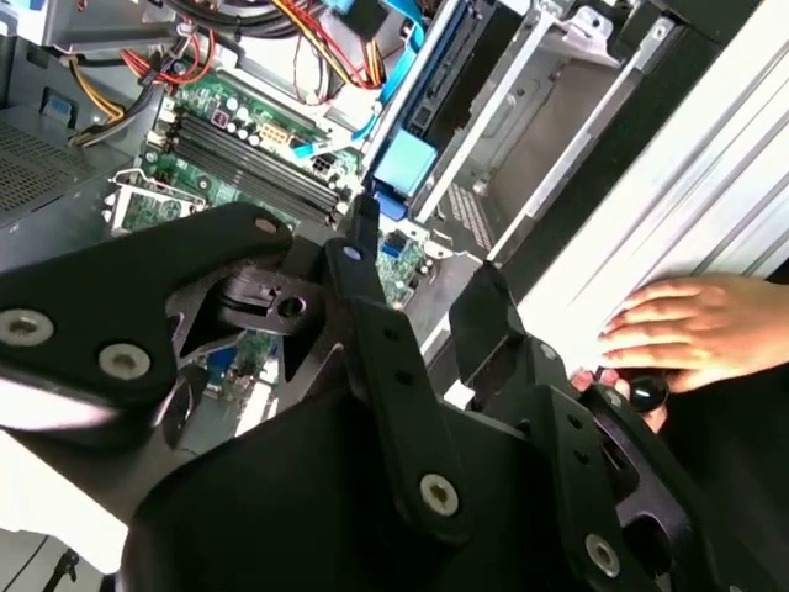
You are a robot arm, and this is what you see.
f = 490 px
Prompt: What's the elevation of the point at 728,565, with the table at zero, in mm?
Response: 342 mm

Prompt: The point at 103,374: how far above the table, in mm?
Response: 343 mm

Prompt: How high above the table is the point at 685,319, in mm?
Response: 36 mm

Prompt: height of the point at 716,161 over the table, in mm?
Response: 0 mm

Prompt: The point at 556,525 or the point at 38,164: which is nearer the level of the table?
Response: The point at 38,164

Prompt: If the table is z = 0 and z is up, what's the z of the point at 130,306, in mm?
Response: 330 mm

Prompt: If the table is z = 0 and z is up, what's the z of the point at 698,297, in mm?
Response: 27 mm

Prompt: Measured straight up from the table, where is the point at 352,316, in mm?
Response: 315 mm

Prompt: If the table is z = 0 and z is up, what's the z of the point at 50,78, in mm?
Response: 0 mm

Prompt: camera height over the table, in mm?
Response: 391 mm

